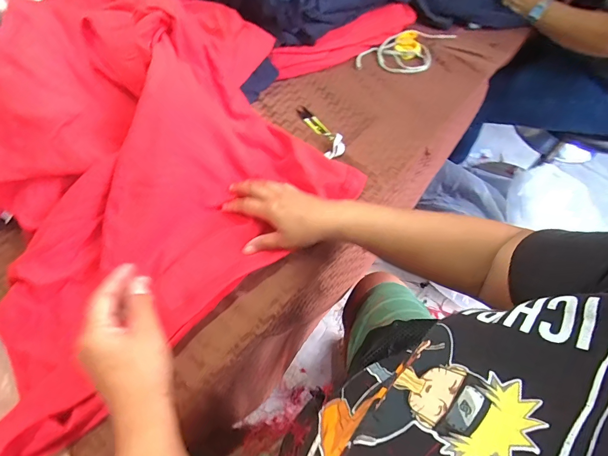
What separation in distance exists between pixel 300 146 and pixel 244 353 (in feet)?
0.955

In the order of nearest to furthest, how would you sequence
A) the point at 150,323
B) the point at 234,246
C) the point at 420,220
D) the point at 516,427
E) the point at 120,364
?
the point at 516,427 < the point at 120,364 < the point at 150,323 < the point at 420,220 < the point at 234,246

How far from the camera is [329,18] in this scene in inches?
25.59

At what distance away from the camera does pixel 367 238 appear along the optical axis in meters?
0.394

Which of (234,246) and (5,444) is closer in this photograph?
(5,444)

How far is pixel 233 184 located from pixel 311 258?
0.150 metres

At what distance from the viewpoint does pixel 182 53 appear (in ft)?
1.369

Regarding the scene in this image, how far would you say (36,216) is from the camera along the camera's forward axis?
0.375m

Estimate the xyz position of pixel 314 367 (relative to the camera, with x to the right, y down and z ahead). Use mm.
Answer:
(30, 412, 1011)

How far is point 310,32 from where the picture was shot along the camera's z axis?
0.668m

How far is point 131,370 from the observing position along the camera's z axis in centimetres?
26.4

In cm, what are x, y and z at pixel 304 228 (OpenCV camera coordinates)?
(0.1, 0.0, 40.2)

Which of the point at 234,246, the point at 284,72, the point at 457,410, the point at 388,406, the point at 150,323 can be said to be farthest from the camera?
the point at 284,72

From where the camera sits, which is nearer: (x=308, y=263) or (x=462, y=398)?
(x=462, y=398)

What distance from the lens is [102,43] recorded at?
456 millimetres

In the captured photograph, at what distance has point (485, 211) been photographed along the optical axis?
1.011 meters

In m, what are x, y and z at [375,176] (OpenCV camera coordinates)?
(0.108, -0.079, 0.516)

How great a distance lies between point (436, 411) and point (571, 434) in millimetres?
69

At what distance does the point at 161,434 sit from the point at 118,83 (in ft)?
1.393

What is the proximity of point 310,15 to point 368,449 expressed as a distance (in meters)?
0.649

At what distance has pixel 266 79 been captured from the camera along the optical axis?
0.605m

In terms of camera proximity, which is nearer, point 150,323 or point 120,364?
point 120,364

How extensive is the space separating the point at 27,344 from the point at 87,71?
33.1 cm
